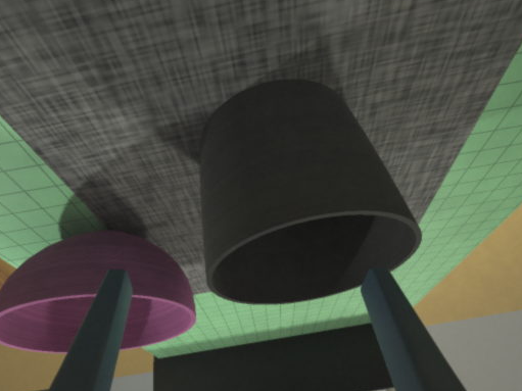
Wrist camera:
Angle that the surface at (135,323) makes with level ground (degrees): 77 deg
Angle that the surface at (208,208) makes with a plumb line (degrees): 1 deg
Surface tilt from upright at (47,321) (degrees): 16 deg
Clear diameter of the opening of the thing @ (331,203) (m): 0.113 m
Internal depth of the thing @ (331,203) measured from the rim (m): 0.096 m
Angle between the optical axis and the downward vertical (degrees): 57 deg
